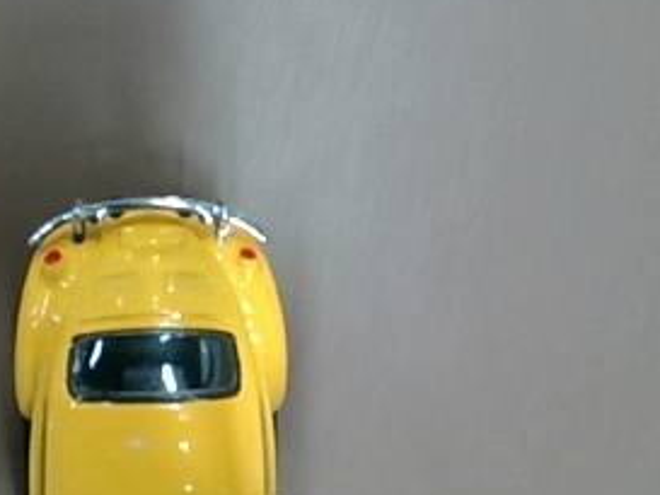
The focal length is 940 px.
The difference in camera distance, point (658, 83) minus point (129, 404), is 63 mm.
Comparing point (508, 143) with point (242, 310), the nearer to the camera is point (242, 310).
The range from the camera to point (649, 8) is 199 mm.
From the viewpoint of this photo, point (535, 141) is 200 mm away.
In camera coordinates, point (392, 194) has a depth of 195 mm.
